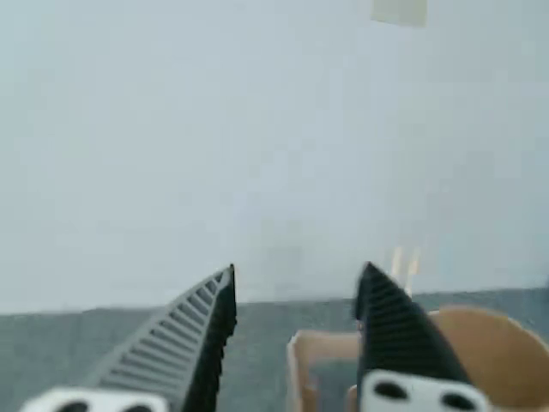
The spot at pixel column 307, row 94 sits 40.4 centimetres from the camera.
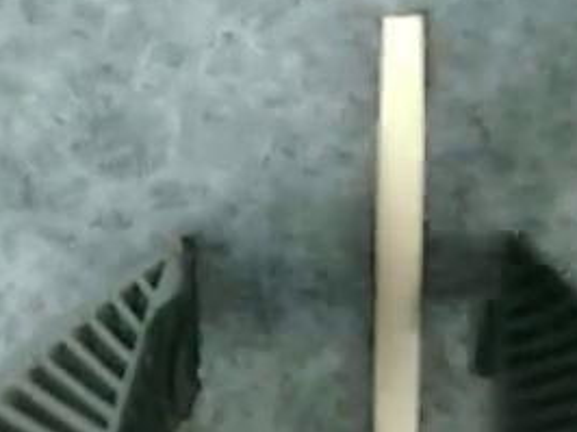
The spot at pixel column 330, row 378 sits 13.7 centimetres from the camera.
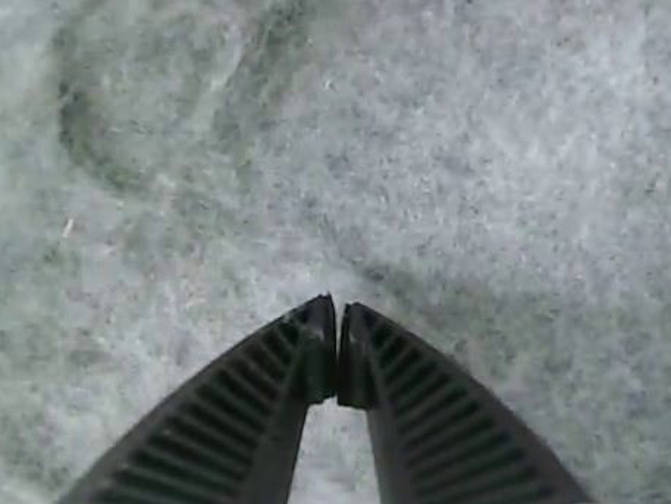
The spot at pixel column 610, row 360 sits 14.0 centimetres from the camera.
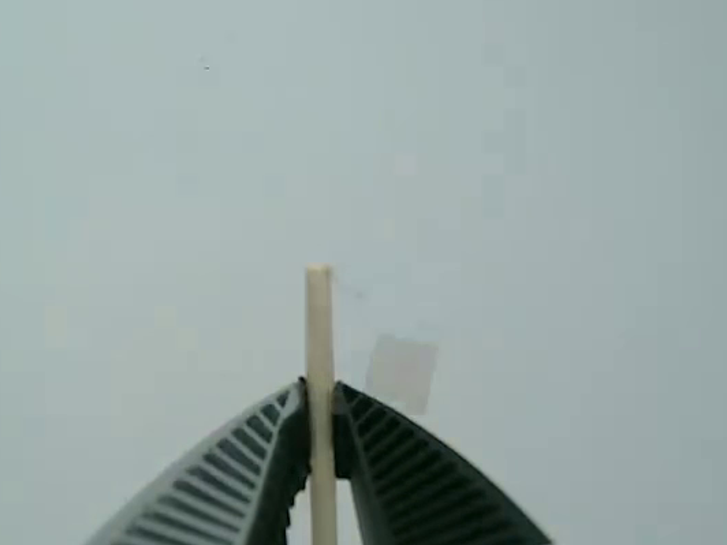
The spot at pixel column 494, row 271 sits 38.1 centimetres from the camera.
